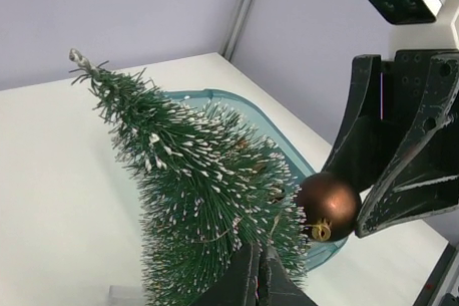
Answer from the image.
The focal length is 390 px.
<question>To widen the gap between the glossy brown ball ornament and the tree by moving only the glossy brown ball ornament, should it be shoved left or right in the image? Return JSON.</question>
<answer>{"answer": "right"}</answer>
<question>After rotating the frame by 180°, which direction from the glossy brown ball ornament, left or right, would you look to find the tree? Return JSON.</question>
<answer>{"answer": "right"}</answer>
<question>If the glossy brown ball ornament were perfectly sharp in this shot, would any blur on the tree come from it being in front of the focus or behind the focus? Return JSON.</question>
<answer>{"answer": "in front of the focus"}</answer>
